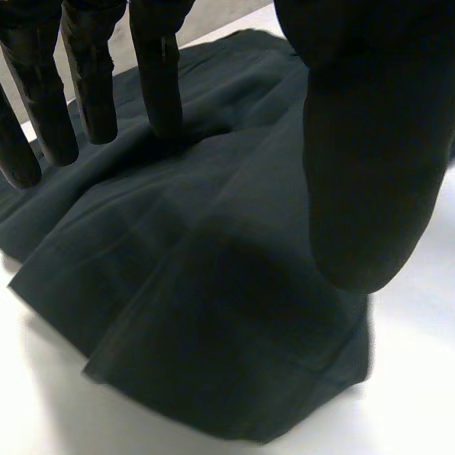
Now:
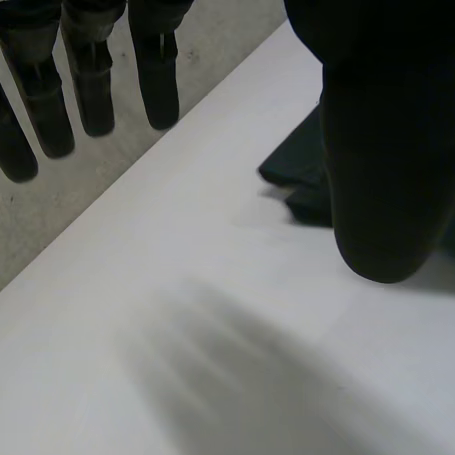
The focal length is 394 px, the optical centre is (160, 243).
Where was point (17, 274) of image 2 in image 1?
out of view
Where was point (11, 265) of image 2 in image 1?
out of view
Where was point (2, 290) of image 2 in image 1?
out of view
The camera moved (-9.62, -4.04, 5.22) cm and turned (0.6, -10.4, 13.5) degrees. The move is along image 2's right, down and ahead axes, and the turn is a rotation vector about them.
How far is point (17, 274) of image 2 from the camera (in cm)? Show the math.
Match in image 1: out of view, so can't triangulate
Estimated depth ≈ 68.1 cm
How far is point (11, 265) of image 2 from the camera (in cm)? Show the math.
Match in image 1: out of view, so can't triangulate
Estimated depth ≈ 67.5 cm
